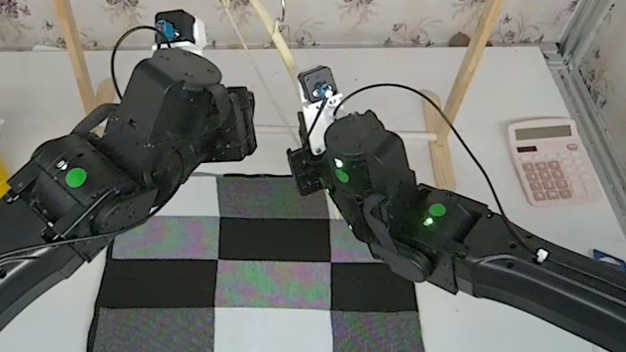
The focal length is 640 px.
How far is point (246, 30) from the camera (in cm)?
124.3
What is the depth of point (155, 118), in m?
0.465
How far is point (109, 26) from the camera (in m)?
1.233
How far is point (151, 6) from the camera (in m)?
1.205
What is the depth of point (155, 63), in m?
0.481
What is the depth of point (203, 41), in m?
0.613
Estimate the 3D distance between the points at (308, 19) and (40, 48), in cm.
52.9
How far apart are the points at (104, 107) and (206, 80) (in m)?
0.087
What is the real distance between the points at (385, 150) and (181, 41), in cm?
20.6
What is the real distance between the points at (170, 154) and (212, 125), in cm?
10.1
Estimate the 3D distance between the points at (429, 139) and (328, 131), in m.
0.557
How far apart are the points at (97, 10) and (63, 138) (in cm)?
76.1
